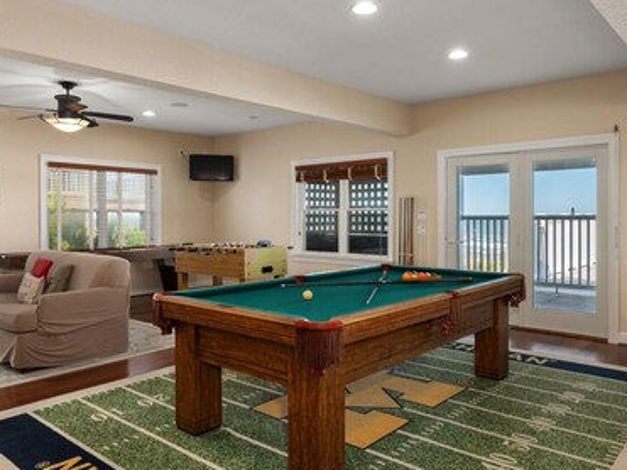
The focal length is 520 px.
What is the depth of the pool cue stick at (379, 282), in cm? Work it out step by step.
Edges: (387, 264), (369, 305)
Real size ≈ 33.0 cm
Size in the image = sqrt((387 - 369)^2 + (305 - 264)^2) = 45 px
Distance from the camera = focal length * real size / size in the image = 520 * 33.0 / 45 = 381.3 cm
